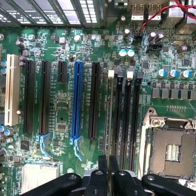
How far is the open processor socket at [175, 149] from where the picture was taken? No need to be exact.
7 in
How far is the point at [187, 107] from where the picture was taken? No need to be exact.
7 in
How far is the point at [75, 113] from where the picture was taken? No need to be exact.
8 in
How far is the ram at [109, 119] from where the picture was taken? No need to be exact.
8 in
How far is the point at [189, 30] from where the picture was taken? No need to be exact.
7 in
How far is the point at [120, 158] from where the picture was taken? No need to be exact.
8 in
